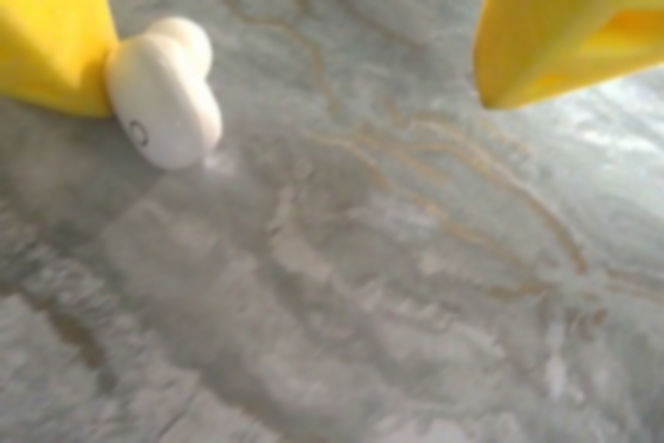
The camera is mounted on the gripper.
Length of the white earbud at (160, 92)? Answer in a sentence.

It's about 26 mm long.

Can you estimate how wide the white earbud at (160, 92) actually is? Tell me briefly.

Around 16 mm across.

